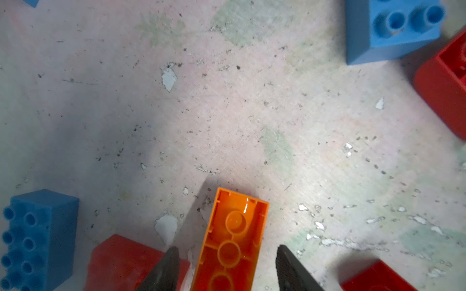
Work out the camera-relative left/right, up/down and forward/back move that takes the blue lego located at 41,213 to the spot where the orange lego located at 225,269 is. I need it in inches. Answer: right: 4.8; down: 0.9; back: 0.6
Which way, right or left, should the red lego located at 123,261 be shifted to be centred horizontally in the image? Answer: right
